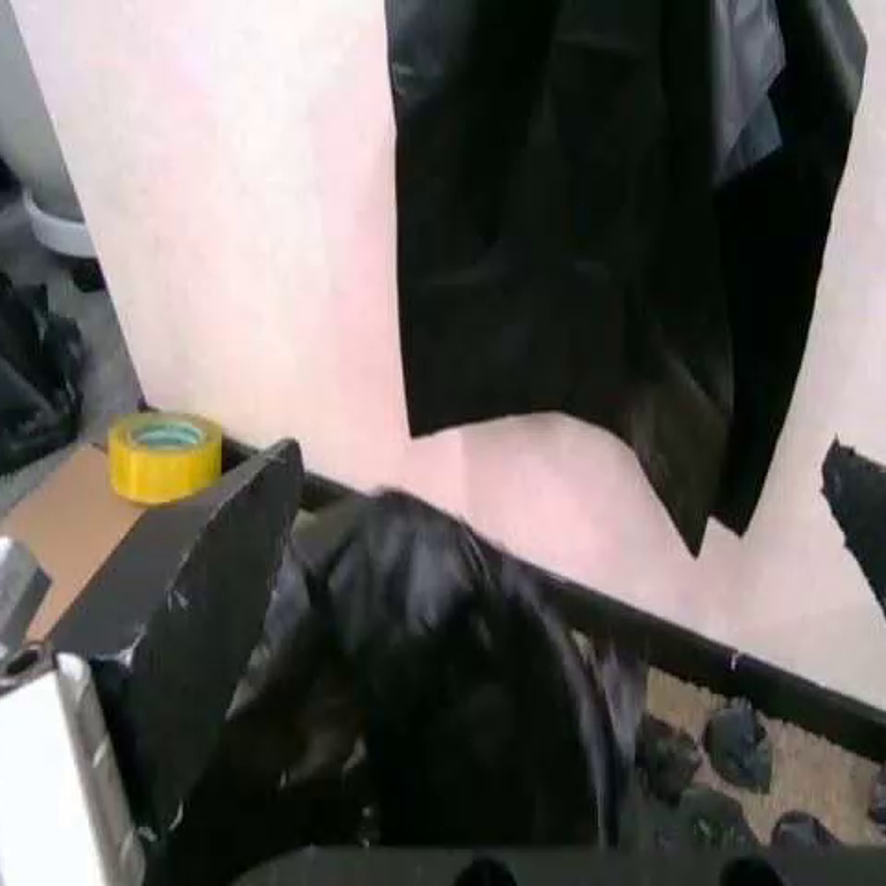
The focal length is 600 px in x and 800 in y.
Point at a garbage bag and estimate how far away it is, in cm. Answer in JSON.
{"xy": [586, 281], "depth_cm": 44.8}
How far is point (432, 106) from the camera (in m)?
0.365
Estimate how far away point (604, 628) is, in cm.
64.9
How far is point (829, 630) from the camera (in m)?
0.522
